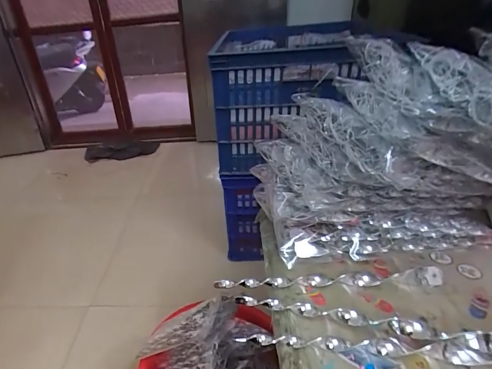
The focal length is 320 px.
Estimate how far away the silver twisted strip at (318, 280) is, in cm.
43.5
